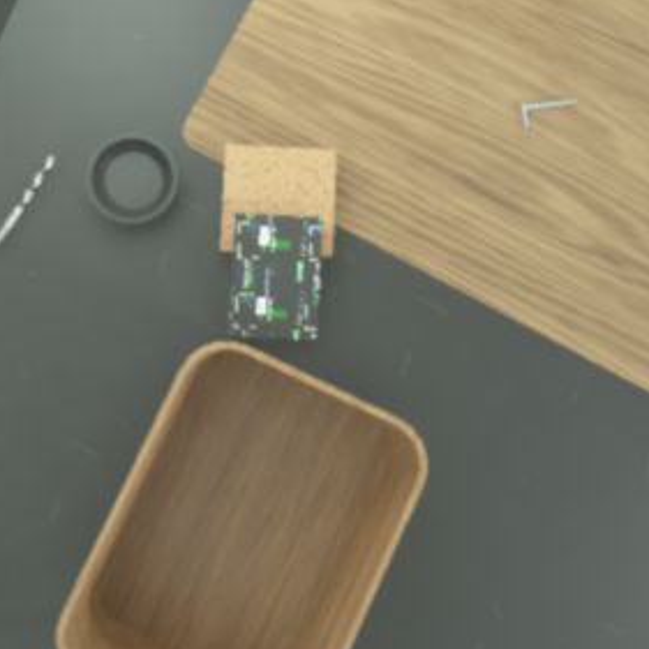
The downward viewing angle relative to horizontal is 85°.
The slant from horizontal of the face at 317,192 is 0°.
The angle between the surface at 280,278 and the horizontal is 16°.
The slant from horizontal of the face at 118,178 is 1°.
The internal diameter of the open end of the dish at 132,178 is 0.064m.
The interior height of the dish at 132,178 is 0.012m.
